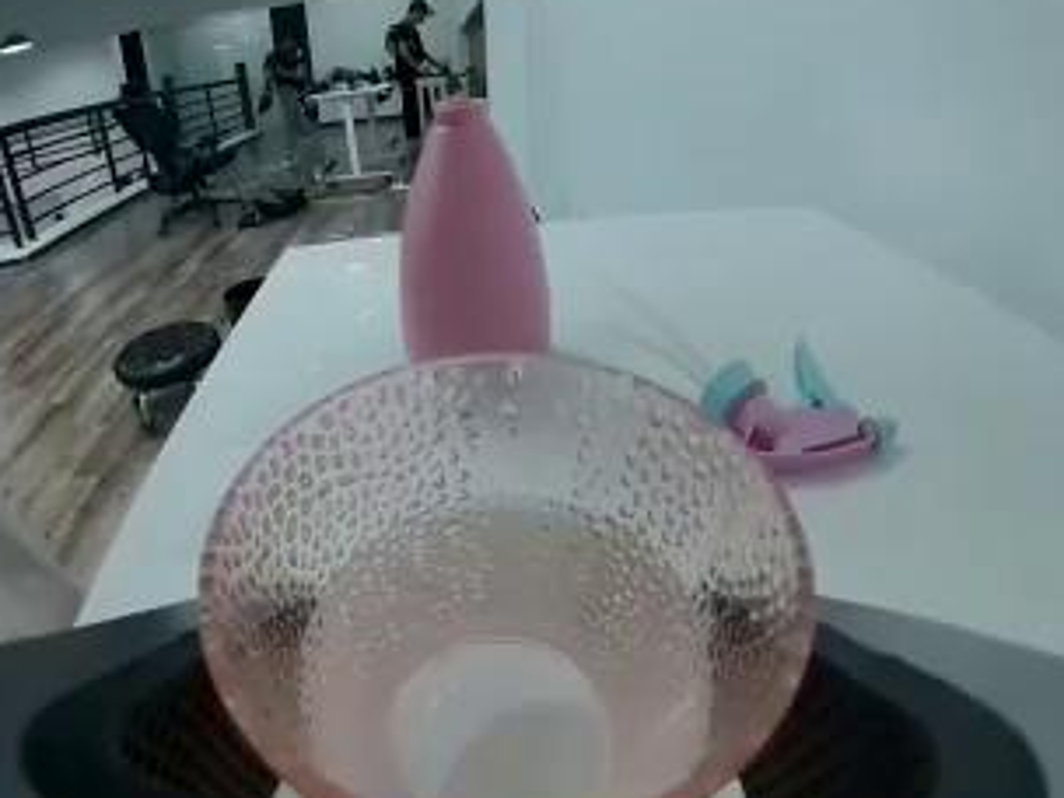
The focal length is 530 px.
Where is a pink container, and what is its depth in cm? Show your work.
Pixel: (470, 260)
Endpoints: (405, 233), (534, 222)
Size in the image = √((534 − 405)² + (233 − 222)²) = 129 px
Actual size ≈ 6.5 cm
Distance = focal length × actual size ÷ size in the image = 530 × 6.5 ÷ 129 = 26.7 cm
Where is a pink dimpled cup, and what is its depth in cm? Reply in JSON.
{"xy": [509, 600], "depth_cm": 9.3}
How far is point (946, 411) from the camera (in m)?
0.254
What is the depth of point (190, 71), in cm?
417.6
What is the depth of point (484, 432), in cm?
9.4
